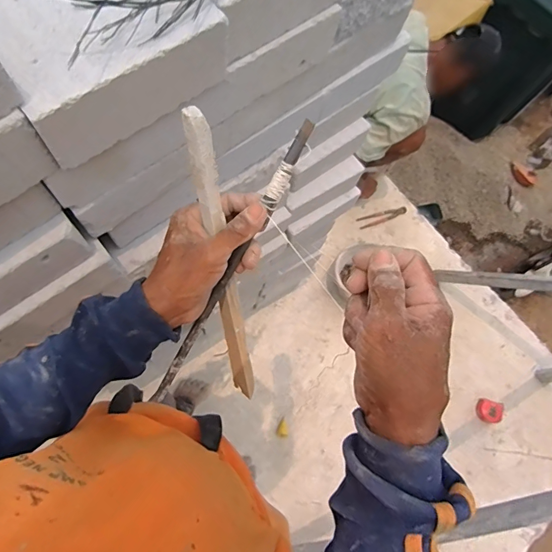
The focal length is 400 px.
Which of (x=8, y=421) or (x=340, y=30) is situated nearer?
(x=8, y=421)

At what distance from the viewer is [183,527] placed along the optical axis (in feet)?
0.909

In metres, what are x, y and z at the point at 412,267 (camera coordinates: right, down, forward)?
(0.099, -0.008, 0.302)

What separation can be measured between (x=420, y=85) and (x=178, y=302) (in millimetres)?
1216

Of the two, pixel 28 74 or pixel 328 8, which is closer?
pixel 28 74

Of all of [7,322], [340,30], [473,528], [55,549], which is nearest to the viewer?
[55,549]

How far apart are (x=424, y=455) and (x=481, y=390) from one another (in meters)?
1.525

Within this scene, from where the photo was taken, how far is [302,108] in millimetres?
614

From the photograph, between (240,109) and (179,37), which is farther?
(240,109)

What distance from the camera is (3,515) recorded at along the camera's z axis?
19.8cm

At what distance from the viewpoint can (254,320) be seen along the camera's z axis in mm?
1528

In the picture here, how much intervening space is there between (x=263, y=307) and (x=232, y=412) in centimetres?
38.8

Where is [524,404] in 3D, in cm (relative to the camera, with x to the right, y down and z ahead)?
(91.4, 46.9, 161.0)

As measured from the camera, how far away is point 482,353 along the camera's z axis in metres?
1.650

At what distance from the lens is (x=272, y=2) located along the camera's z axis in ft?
1.292

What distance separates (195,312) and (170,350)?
1.157 meters

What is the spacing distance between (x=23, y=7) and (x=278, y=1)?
24.6cm

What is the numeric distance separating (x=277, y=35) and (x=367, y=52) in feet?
0.826

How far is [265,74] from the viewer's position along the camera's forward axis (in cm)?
47.3

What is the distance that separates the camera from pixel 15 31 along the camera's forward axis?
1.032 feet

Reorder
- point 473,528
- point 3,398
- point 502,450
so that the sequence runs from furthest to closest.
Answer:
point 502,450 > point 473,528 > point 3,398

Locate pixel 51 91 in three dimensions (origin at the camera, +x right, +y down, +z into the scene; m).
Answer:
(-0.185, -0.151, 0.301)

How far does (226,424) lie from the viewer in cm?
142.1
